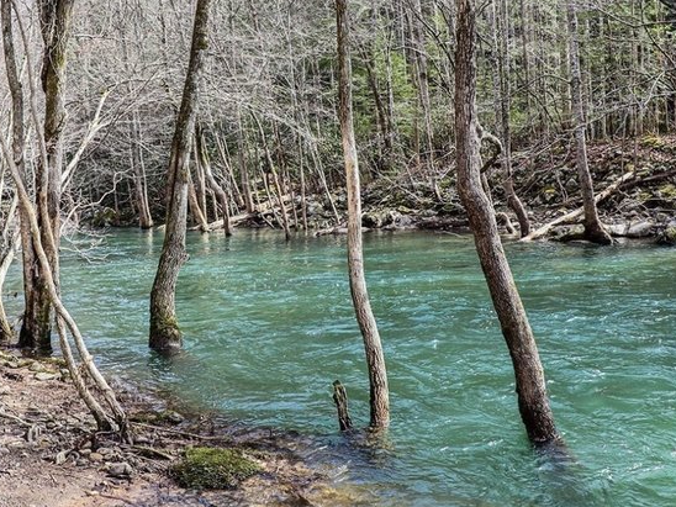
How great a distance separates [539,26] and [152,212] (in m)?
22.6

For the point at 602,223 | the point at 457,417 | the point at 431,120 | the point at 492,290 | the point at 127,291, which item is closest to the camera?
the point at 492,290

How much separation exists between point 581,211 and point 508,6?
423 inches

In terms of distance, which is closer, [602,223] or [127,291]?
[127,291]

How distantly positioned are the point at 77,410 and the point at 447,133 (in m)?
28.9

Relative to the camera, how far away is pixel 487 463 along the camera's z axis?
5632 millimetres

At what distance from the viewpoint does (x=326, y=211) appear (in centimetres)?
3061

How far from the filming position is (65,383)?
759cm

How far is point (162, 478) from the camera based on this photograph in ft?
16.2

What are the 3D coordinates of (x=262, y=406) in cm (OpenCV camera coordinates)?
(-79, 159, 715)

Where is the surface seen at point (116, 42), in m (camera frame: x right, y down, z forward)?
(-3.83, -3.66, 11.71)

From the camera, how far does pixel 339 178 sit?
117ft

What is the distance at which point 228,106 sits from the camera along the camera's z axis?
11625mm

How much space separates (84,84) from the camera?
40.2 ft

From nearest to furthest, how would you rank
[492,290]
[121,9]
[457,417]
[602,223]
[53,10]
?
[492,290] < [457,417] < [53,10] < [121,9] < [602,223]

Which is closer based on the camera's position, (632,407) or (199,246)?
(632,407)

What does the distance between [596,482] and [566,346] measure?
13.5ft

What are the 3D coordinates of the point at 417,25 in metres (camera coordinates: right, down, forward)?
(2.98, -8.63, 26.58)

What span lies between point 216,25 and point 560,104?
695 inches

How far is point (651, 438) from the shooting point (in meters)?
6.11

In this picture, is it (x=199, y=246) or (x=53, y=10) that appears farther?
(x=199, y=246)

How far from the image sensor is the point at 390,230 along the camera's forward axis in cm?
2626

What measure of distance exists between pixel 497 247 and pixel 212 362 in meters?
4.83
